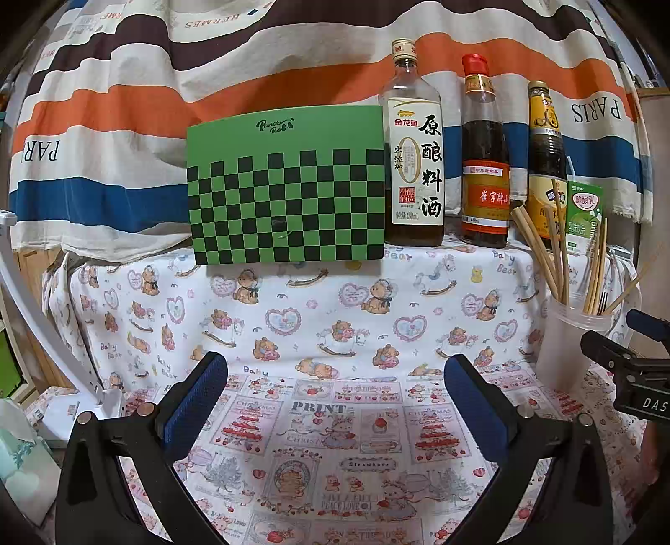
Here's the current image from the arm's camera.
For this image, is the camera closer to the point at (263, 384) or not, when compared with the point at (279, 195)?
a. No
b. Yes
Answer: a
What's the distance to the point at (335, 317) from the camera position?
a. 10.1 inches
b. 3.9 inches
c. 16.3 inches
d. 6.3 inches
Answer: a
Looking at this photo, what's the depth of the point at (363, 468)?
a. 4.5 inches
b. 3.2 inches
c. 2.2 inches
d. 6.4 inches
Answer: d
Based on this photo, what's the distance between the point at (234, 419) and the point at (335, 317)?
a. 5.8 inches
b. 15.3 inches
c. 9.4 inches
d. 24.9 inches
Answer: a
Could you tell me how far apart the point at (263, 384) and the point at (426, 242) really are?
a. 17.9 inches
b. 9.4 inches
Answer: b
